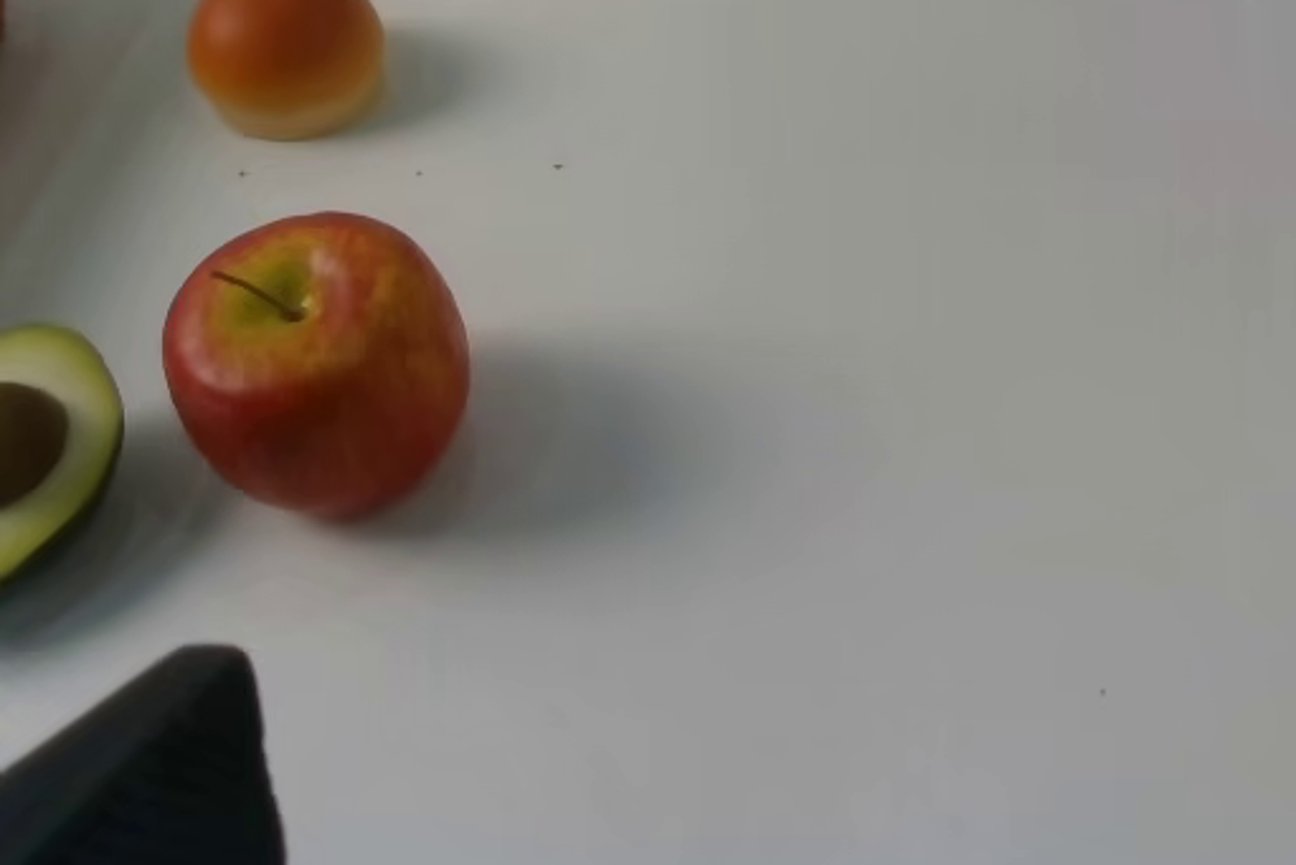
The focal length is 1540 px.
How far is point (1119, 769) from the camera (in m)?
0.38
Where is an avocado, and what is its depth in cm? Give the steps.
Pixel: (59, 394)
Opposite edges: (62, 328), (62, 541)
Apparent size = 541 − 328 = 213 px
True size ≈ 5.8 cm
Distance = focal length × true size ÷ apparent size = 1540 × 5.8 ÷ 213 = 41.9 cm
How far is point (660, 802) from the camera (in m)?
0.38
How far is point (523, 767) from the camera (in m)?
0.39
